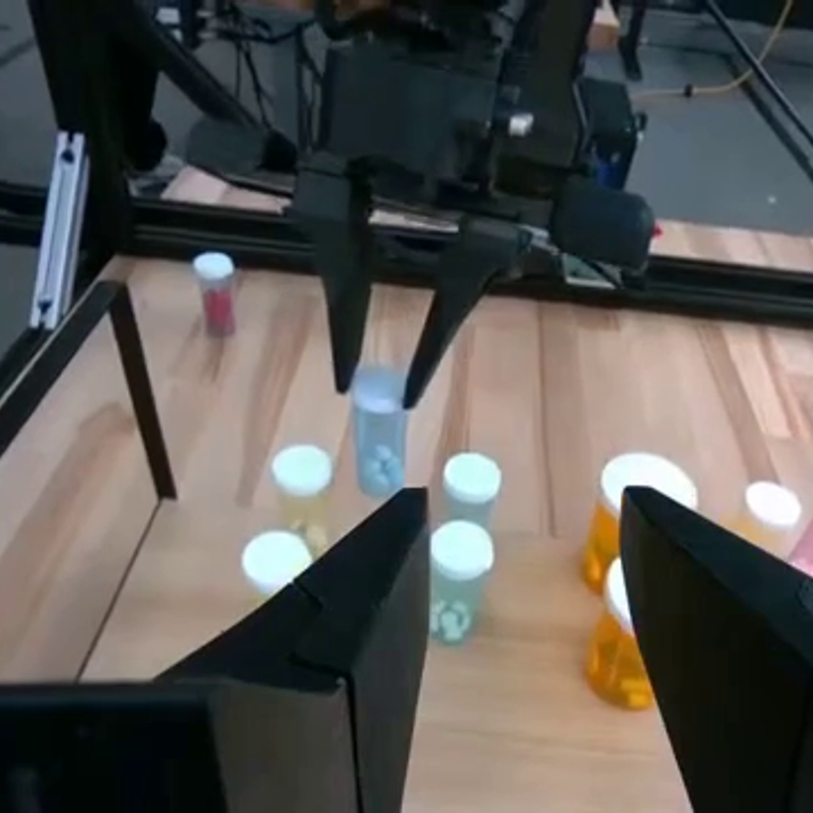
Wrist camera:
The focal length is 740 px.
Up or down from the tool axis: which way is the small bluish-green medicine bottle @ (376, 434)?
Down
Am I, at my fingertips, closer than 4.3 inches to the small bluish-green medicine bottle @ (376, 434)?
No
